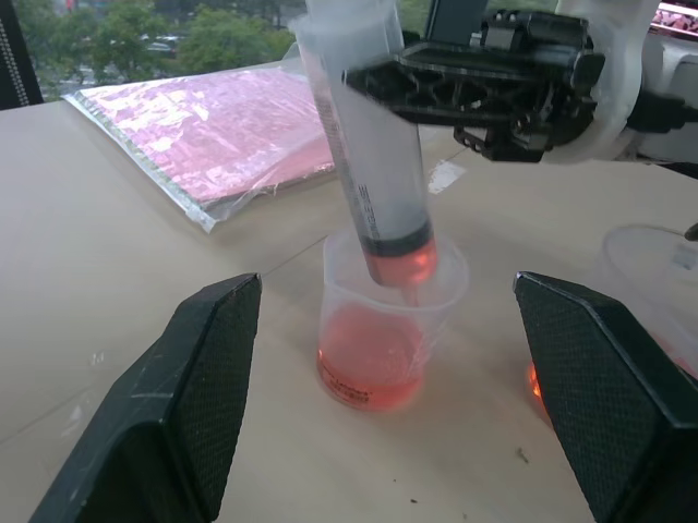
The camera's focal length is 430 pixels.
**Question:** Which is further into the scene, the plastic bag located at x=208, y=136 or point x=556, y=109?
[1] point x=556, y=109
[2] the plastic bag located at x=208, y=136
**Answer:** 2

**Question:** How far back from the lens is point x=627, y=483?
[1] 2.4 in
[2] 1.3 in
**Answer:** 1

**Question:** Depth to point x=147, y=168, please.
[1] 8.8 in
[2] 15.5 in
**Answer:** 2

